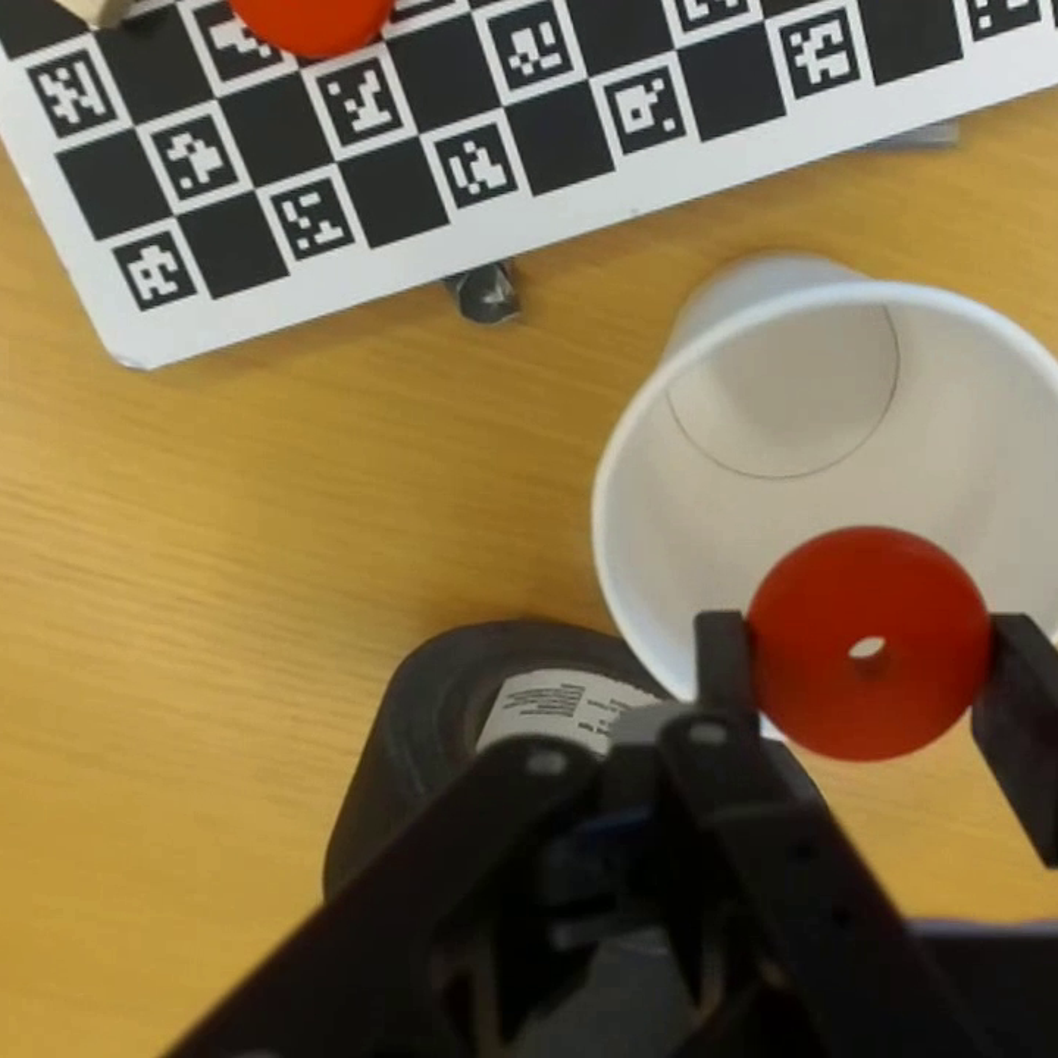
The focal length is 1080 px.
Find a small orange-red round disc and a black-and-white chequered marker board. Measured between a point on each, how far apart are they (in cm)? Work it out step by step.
Small orange-red round disc: at (873, 637), depth ≈ 16.3 cm
Black-and-white chequered marker board: at (265, 188), depth ≈ 24.5 cm
Difference across the image ≈ 15.5 cm
Depth difference = 24.5 − 16.3 = 8.2 cm
Total distance = √(difference across the image² + depth difference²) = √(15.5² + 8.2²) = 17.5 cm
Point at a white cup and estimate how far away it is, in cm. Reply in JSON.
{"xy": [853, 401], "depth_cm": 28.4}
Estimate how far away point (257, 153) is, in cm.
24.2
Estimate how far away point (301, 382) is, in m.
0.284
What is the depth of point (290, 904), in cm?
36.0
